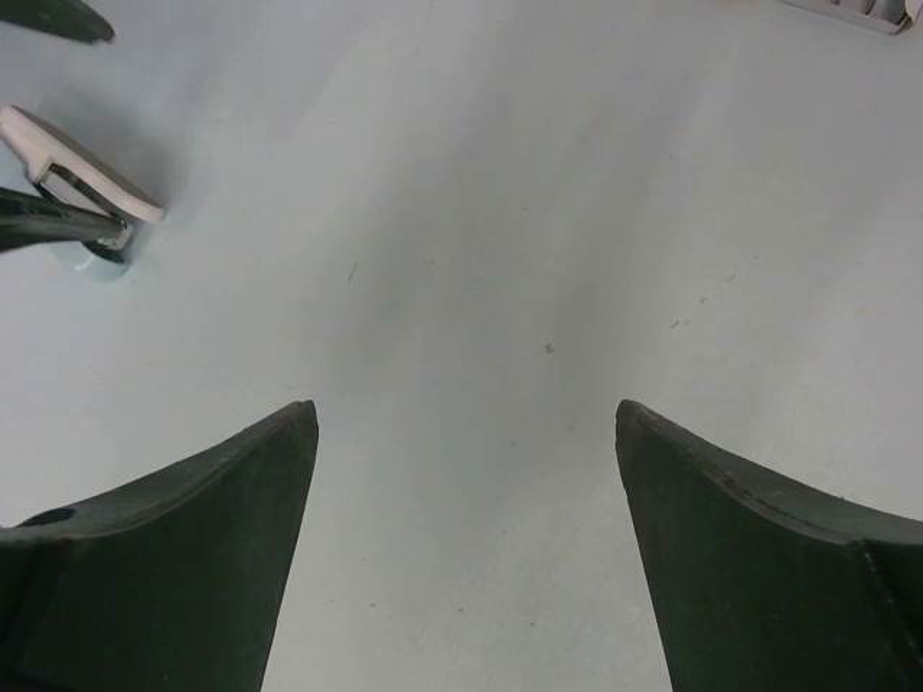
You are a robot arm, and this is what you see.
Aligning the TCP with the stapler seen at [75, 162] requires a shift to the left.
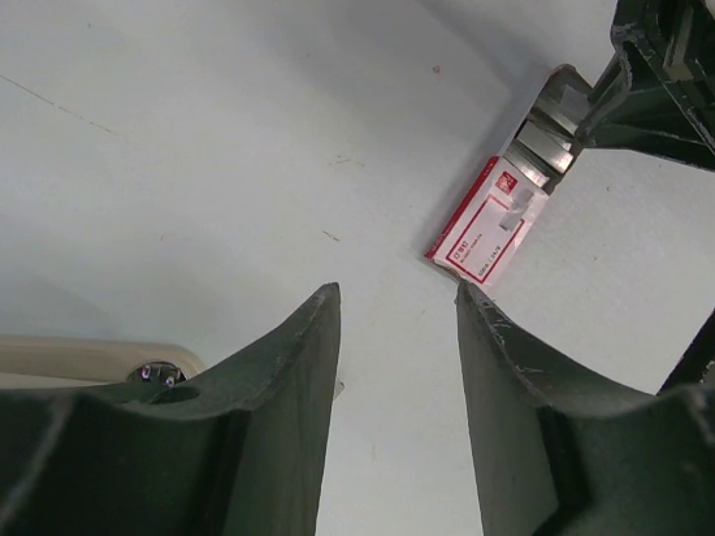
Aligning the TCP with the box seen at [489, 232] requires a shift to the right.
